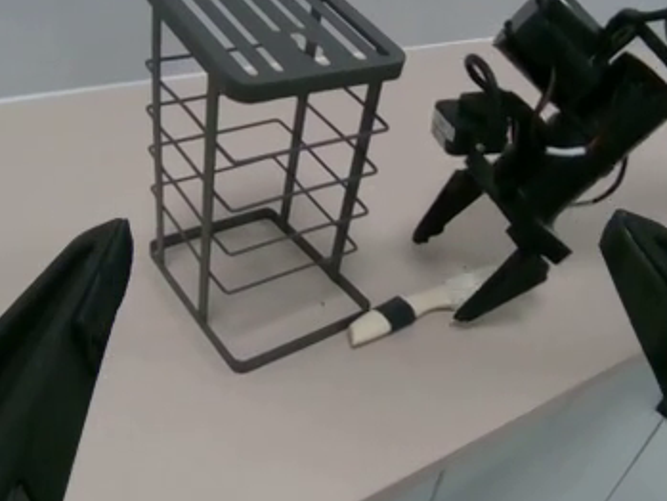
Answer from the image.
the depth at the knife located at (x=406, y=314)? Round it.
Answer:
Approximately 47 cm.
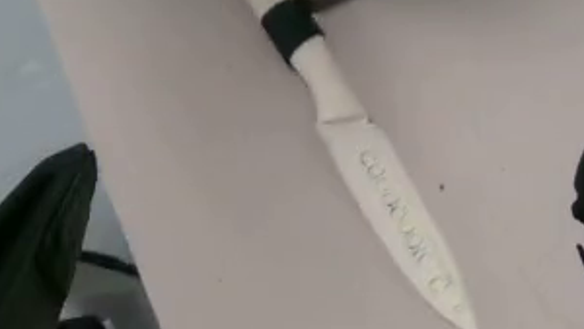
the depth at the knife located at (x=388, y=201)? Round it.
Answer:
Approximately 27 cm.
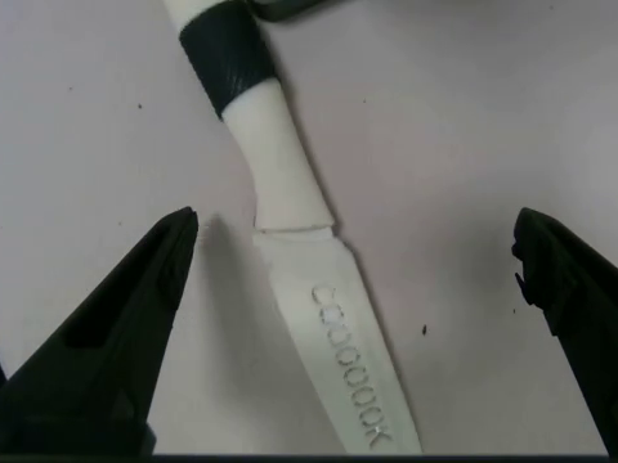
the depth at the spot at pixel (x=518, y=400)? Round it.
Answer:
Approximately 13 cm.
